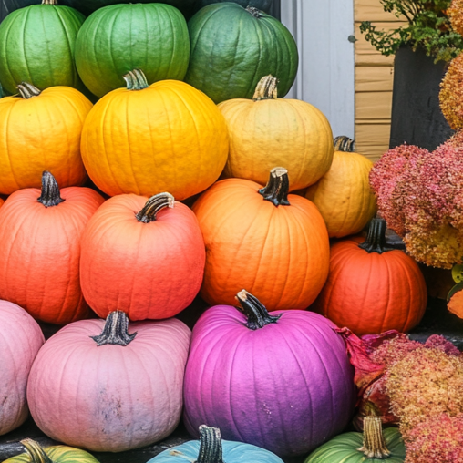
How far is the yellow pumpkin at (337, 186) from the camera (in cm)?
249.8
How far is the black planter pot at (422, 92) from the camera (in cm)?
283.2
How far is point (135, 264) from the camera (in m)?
2.16
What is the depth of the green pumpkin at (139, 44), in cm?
253.7
